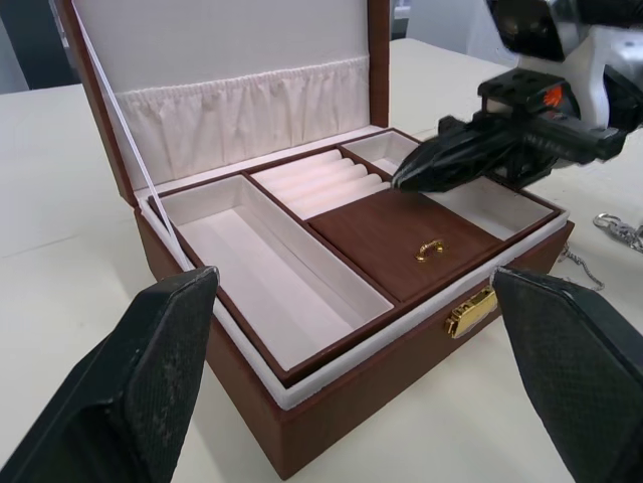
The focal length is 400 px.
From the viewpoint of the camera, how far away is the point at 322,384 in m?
0.15

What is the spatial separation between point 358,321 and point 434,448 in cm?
7.1

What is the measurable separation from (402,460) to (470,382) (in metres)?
0.06

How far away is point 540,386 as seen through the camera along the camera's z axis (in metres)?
0.08

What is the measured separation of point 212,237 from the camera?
9.85 inches

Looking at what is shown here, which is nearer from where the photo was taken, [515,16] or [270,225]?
[515,16]

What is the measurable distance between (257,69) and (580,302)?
0.27m

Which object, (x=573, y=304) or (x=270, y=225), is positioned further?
(x=270, y=225)

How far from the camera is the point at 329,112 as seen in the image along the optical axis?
12.96 inches

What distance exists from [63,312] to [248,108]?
0.18m

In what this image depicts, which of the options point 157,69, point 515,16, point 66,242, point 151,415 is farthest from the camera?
point 66,242

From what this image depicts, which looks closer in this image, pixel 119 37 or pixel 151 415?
pixel 151 415

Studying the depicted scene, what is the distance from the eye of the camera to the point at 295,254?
232mm

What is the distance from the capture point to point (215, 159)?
0.924ft

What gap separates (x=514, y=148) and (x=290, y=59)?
173 mm

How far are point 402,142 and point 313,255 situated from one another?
0.555 feet

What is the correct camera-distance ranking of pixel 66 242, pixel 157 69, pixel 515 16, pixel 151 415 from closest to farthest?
pixel 151 415, pixel 515 16, pixel 157 69, pixel 66 242

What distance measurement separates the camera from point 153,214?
23.1 cm

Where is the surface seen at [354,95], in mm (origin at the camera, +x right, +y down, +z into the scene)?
(26, -126, 339)

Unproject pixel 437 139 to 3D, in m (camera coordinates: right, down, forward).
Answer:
(0.064, -0.058, 0.224)

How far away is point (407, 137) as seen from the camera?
33.6 cm

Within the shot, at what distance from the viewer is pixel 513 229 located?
0.27 meters

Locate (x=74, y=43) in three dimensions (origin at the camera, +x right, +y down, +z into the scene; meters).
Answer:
(-0.123, -0.098, 0.191)
